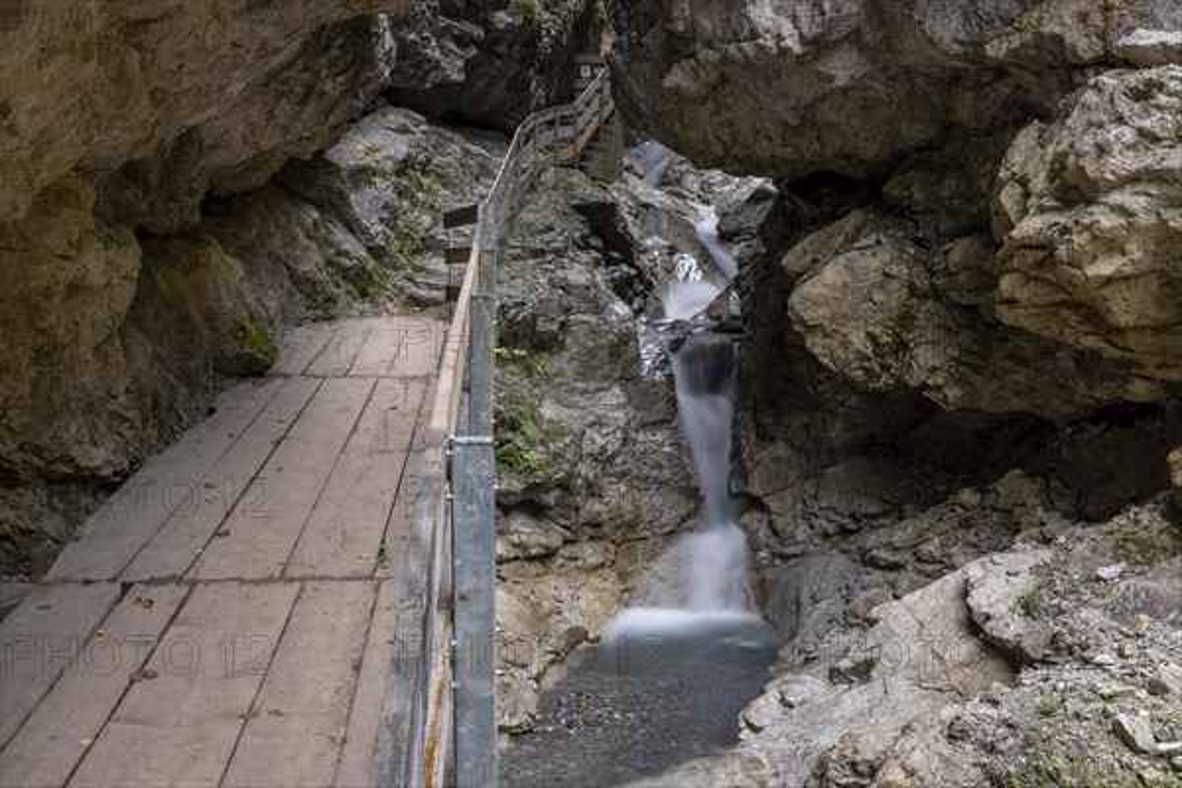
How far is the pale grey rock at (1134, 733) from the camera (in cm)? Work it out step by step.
Opposite edges: (1114, 733), (1153, 733)
Actual size ≈ 24.5 cm
Size in pixels = 1153 - 1114 = 39 px
Focal length ≈ 920 px
Depth = focal length × actual size / size in pixels = 920 × 24.5 / 39 = 577.9 cm
